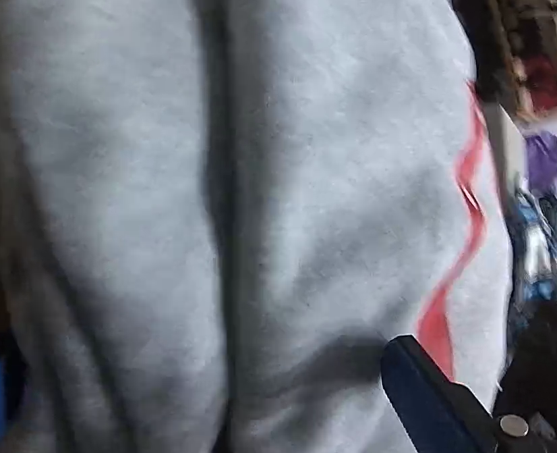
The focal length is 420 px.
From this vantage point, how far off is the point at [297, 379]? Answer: 9.8 centimetres
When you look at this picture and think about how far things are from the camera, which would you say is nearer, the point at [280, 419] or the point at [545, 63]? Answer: The point at [280, 419]
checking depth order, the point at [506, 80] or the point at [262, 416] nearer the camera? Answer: The point at [262, 416]
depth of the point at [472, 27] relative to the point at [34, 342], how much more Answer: 108.1 centimetres
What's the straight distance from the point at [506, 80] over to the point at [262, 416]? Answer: 137.1 centimetres
